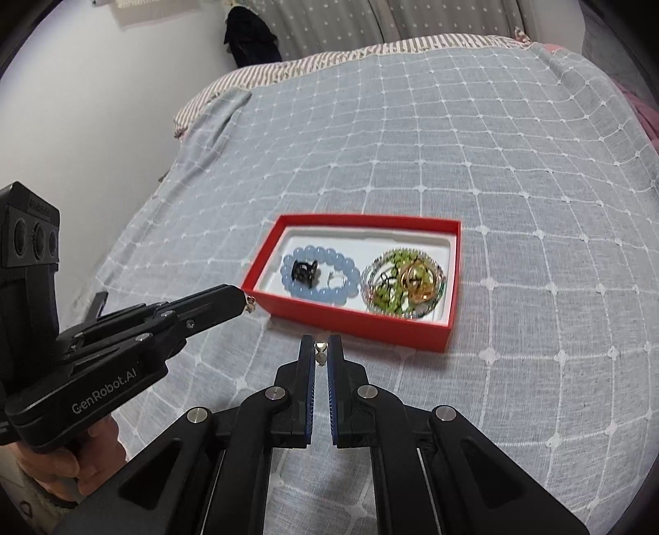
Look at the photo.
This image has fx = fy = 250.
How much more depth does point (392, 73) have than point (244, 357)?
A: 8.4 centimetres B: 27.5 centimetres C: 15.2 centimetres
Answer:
B: 27.5 centimetres
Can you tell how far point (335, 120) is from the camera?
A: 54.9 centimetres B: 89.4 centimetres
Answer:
A: 54.9 centimetres
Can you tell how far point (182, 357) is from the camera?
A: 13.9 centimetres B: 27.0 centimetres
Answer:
B: 27.0 centimetres
